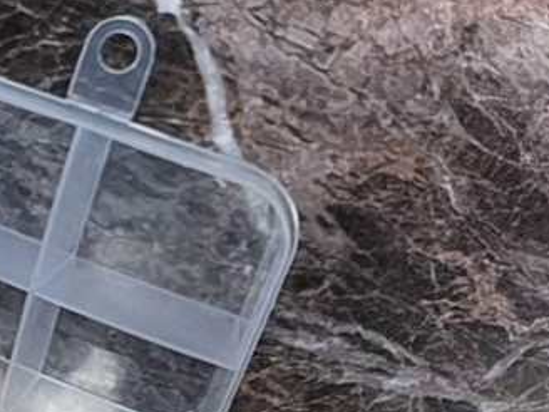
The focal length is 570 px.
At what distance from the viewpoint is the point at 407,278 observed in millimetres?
97

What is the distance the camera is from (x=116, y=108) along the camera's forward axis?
3.53 inches

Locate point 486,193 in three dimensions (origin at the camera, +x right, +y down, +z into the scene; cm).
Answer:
(3.7, -0.2, 9.5)

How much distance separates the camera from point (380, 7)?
89mm

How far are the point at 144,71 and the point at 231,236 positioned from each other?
0.03 meters

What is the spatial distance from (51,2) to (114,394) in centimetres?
7.0

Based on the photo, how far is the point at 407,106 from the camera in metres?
0.09

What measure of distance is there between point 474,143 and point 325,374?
0.05 metres

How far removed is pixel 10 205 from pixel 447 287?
0.08 meters

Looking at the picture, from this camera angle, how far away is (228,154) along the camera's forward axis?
0.09 meters

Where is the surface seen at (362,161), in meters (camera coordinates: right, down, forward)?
(0.014, -0.007, 0.094)

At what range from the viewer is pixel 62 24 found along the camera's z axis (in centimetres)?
8.7

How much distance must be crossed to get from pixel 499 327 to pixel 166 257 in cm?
6.2

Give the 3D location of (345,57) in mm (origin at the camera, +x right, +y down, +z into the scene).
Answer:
(12, -24, 90)

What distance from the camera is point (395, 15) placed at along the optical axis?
3.53 inches

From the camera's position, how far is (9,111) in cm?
8.9

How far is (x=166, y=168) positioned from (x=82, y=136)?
0.01m

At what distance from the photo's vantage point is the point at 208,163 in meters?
0.09
